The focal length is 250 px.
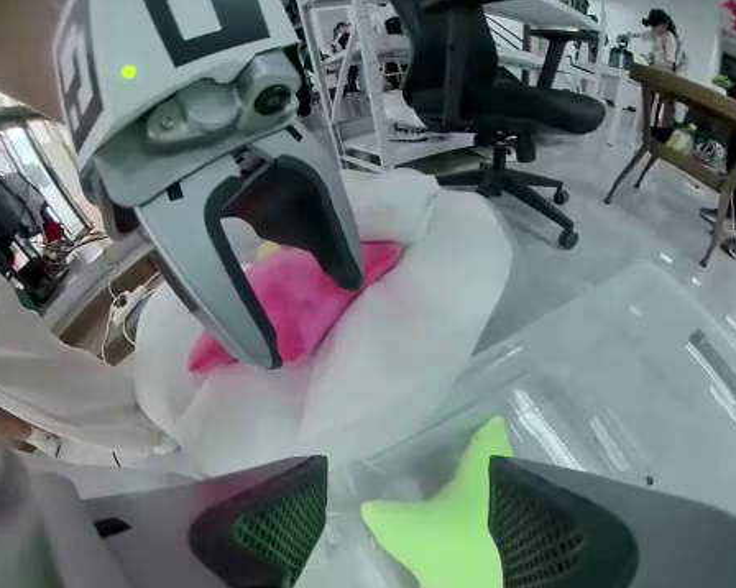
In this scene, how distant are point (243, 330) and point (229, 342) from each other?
10 millimetres

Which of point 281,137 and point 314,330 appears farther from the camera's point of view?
point 314,330

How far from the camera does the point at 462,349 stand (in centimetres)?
29.2

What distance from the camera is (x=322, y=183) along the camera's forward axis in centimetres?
15.8

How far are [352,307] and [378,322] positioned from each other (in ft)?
0.207

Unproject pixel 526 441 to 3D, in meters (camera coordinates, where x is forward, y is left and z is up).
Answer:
(0.358, -0.293, -0.270)

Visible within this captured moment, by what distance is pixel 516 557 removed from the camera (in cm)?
4.7

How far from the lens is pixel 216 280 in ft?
0.361

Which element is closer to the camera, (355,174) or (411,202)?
(411,202)

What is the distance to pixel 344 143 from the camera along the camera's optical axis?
155.9cm

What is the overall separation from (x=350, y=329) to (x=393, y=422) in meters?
0.148

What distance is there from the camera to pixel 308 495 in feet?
0.229

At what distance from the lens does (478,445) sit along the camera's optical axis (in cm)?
26.8

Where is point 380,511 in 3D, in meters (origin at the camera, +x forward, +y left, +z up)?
(0.221, -0.006, -0.246)

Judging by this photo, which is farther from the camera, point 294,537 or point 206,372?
point 206,372

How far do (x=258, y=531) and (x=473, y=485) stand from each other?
29.8 centimetres

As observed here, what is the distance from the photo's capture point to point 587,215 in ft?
2.829

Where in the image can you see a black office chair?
(487,36)
